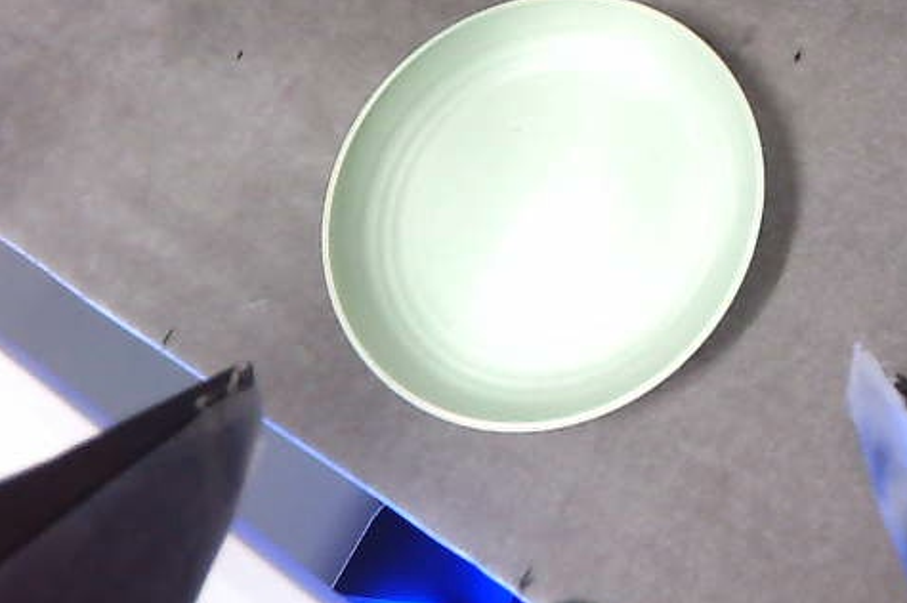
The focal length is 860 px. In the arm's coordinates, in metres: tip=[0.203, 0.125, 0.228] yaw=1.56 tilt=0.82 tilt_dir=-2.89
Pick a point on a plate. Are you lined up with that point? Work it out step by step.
Plate: at (545, 203)
Going straight down, the gripper lands at: (708, 516)
Gap right in the image ≈ -0.063 m
Gap up in the image ≈ 0.131 m
Image right, in the arm's axes = (cos(yaw), sin(yaw)) = (cos(1.56), sin(1.56)) = (0.011, 1.000)
Image up, in the arm's axes = (-sin(yaw), cos(yaw)) = (-1.000, 0.011)
Move = gap right * image right + gap up * image up = -0.063 * (0.011, 1.000) + 0.131 * (-1.000, 0.011) = (-0.132, -0.062) m
Goal = tip + move = (0.203, 0.125) + (-0.132, -0.062) = (0.071, 0.063) m
Distance to move = sqrt((-0.132)^2 + (-0.062)^2) = 0.146 m
Lined up (within 0.02 m)? 0.146 >= 0.02, so no
